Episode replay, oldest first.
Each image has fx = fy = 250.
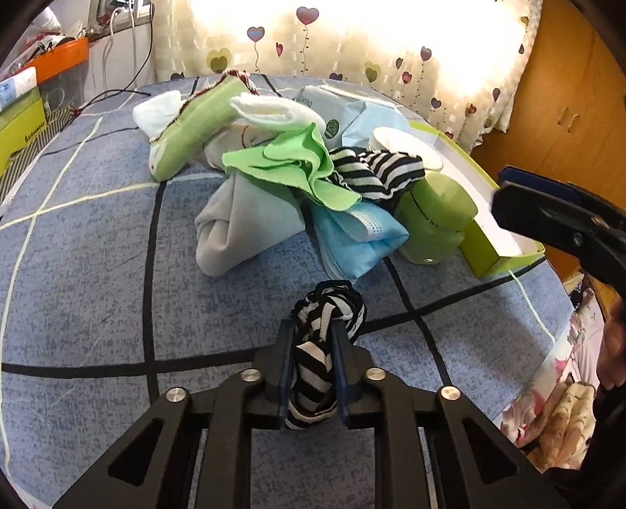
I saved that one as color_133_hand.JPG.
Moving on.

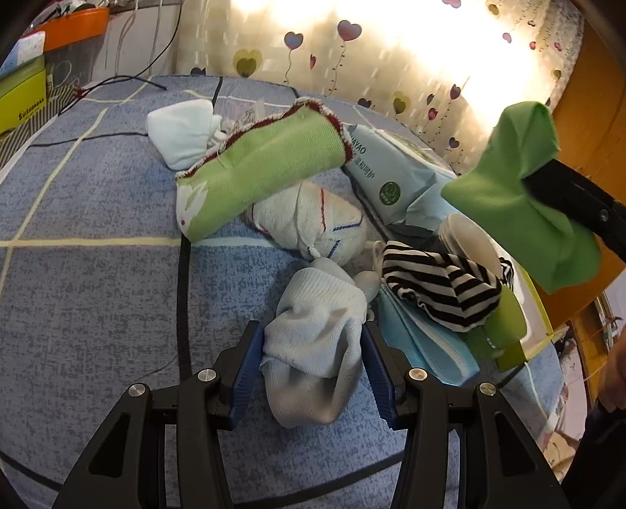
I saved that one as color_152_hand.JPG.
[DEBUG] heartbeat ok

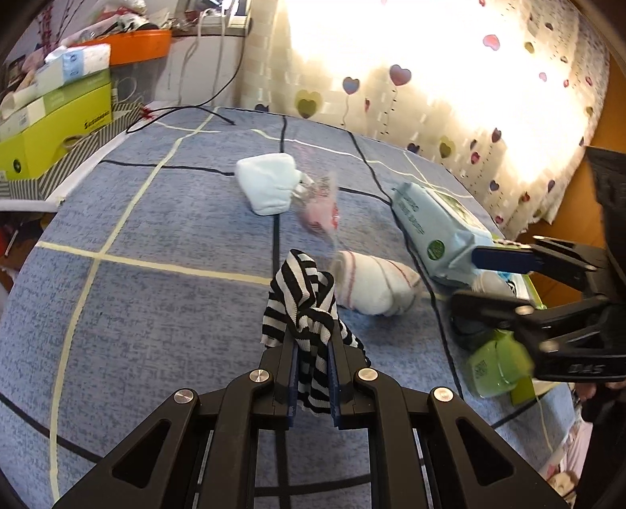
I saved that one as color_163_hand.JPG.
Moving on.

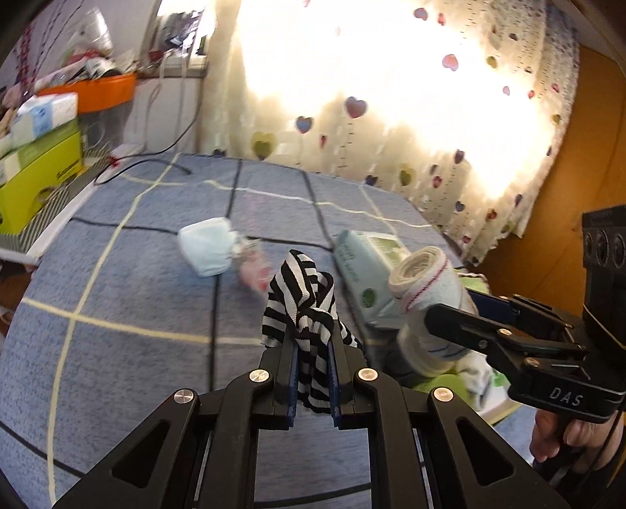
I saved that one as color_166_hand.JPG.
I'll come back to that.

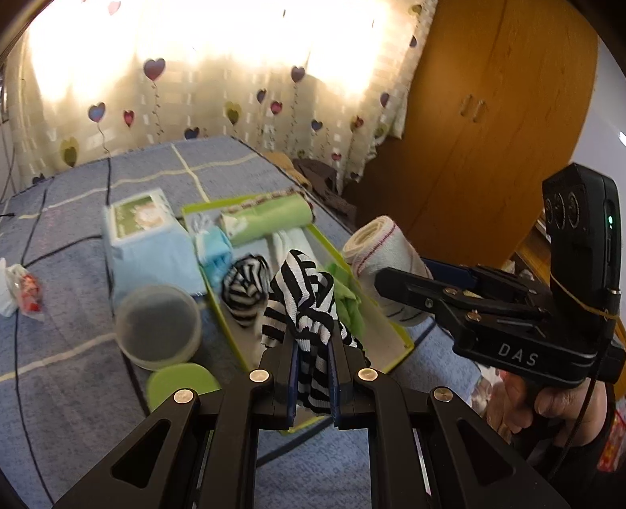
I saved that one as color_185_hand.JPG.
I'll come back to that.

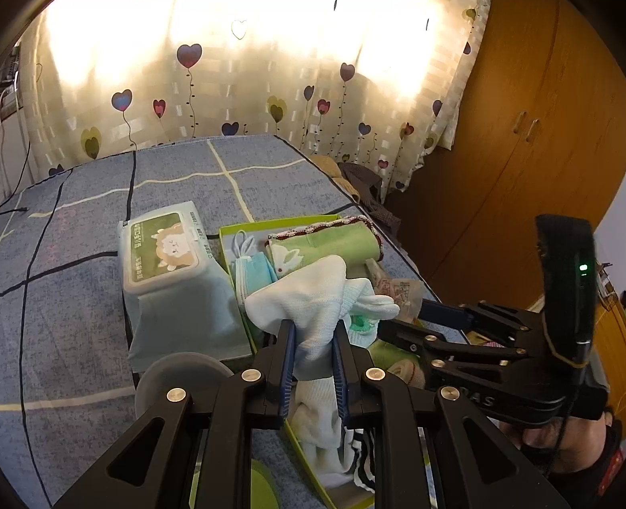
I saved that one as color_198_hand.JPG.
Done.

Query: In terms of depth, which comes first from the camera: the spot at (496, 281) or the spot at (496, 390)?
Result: The spot at (496, 390)
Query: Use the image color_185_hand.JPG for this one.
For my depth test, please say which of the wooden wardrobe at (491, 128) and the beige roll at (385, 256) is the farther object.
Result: The wooden wardrobe
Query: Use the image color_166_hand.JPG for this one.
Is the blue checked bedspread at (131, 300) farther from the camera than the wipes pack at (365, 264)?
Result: Nope
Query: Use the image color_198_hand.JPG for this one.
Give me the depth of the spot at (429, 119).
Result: 27.9 in
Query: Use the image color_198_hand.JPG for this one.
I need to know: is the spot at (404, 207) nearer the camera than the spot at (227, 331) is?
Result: Nope
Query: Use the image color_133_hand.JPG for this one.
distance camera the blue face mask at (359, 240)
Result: 5.3 in
